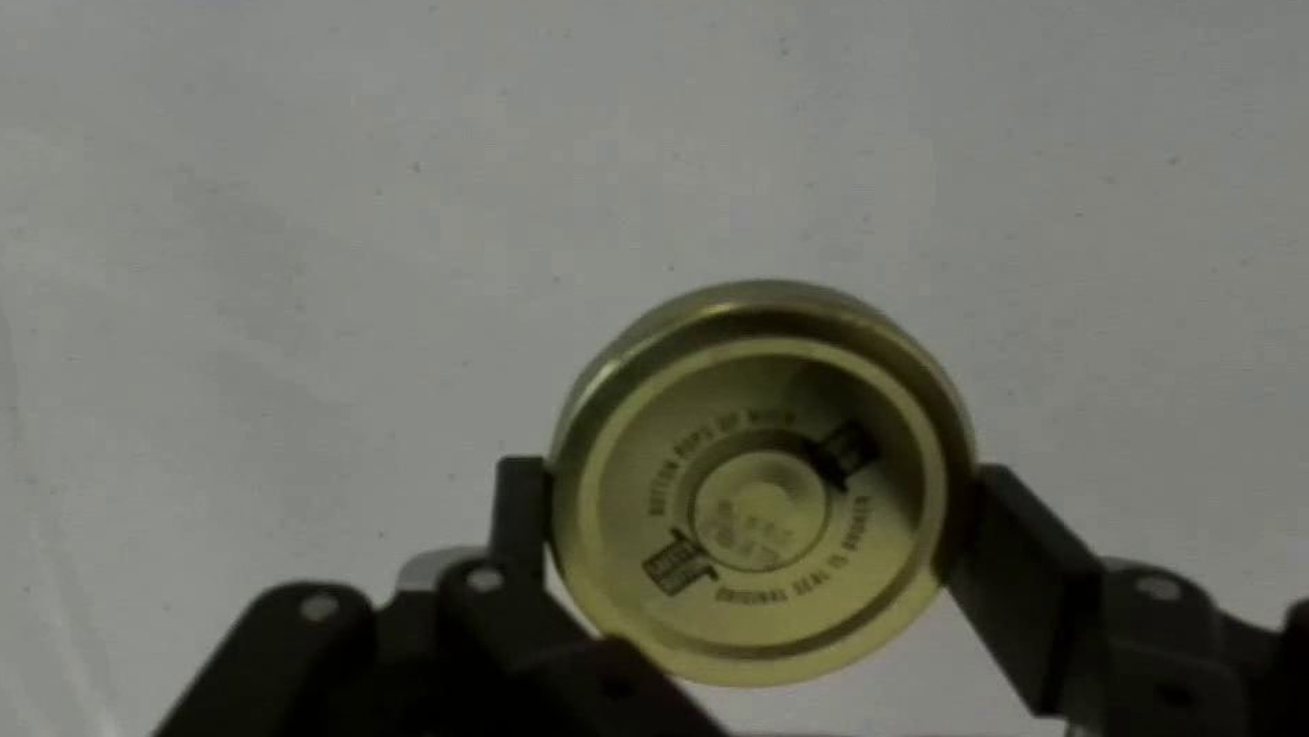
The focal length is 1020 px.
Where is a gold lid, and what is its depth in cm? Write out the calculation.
Pixel: (762, 456)
Opposite edges: (553, 483), (968, 483)
Apparent span = 968 - 553 = 415 px
Physical span ≈ 6.2 cm
Distance from the camera = focal length × physical span / apparent span = 1020 × 6.2 / 415 = 15.2 cm
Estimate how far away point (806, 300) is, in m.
0.144
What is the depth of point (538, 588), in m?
0.121
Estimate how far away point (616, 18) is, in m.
0.242
